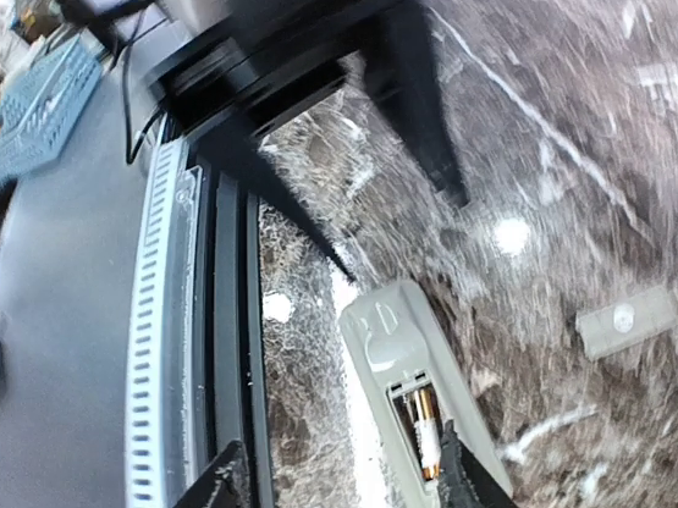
camera depth of pixel column 145, row 305 - 0.309 meters.
camera depth of pixel column 638, row 271 - 0.187 meters.
camera depth of pixel column 222, row 435 - 0.240 meters.
camera depth of pixel column 426, row 125 - 0.140 meters.
camera depth of pixel column 160, row 384 - 0.270 meters.
camera depth of pixel column 0, row 452 - 0.318 meters.
lens-to-pixel column 437, row 369 distance - 0.192 meters.
est. distance pixel column 437, row 369 to pixel column 145, row 305 - 0.234 meters.
